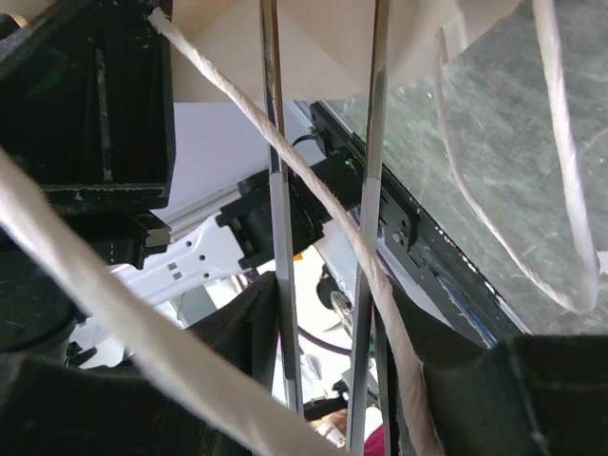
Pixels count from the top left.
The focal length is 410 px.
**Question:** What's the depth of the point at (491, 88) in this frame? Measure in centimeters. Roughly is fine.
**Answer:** 21 cm

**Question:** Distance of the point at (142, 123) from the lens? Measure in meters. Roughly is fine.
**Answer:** 0.15 m

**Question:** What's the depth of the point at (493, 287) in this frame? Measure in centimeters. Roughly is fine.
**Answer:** 31 cm

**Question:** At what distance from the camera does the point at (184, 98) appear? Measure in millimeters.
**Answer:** 167 mm

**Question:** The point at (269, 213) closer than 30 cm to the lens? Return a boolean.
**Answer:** false

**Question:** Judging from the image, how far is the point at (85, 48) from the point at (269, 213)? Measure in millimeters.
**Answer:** 267 mm

